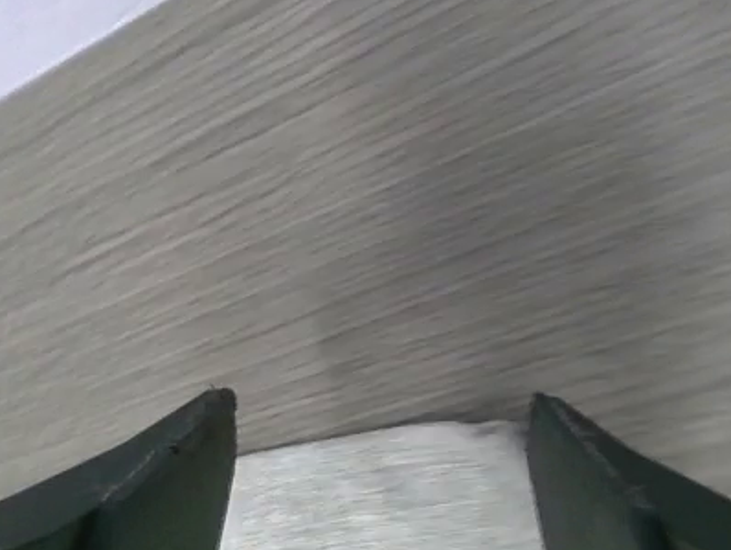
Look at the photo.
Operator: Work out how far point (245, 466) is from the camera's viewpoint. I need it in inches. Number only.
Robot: 8.1
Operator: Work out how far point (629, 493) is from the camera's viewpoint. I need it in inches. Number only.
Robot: 3.5
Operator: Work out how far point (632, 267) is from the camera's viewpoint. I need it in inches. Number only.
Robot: 6.4
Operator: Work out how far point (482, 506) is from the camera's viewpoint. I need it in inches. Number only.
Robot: 6.9
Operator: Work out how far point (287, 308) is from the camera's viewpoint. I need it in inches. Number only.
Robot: 7.9
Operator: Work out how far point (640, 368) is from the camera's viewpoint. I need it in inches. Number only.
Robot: 6.4
